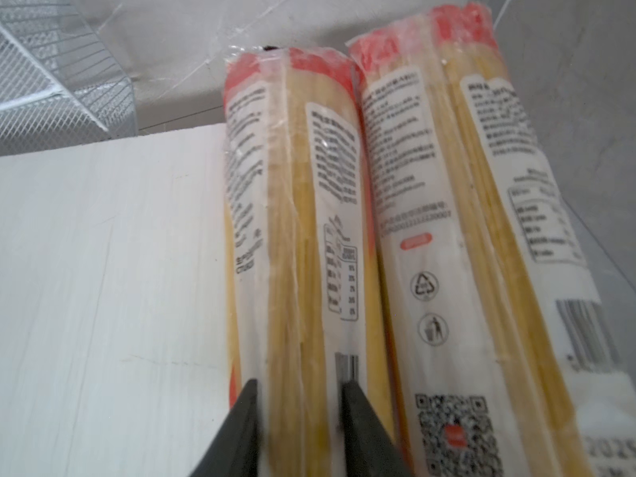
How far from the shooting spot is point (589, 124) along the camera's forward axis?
0.993 ft

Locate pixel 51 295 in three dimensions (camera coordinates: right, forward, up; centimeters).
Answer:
(-14.8, 14.1, -3.0)

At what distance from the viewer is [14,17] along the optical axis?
5.89 inches

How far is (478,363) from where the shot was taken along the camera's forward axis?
0.306 feet

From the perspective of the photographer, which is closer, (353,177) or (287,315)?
(287,315)

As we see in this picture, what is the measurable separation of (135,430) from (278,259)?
104 millimetres

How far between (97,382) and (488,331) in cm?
17.1

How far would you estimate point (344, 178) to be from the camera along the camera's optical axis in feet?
0.365

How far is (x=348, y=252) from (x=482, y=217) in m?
0.057

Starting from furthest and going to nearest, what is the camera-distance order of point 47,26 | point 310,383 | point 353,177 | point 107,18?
1. point 107,18
2. point 47,26
3. point 353,177
4. point 310,383

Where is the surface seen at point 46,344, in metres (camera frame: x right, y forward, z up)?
(-0.141, 0.131, -0.051)

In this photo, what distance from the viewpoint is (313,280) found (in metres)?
0.088

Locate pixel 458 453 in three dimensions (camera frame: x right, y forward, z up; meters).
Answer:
(0.045, 0.088, -0.064)

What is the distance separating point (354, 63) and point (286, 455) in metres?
0.179

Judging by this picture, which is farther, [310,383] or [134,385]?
[134,385]

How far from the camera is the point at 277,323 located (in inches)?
3.24

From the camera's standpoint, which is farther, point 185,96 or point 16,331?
point 185,96

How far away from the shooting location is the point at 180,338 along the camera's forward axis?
131mm

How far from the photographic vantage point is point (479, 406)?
8.9 cm

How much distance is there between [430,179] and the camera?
122mm

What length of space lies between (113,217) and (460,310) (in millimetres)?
189

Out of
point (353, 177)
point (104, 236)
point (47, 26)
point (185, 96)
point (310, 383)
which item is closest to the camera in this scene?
point (310, 383)

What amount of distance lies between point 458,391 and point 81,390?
0.540 feet
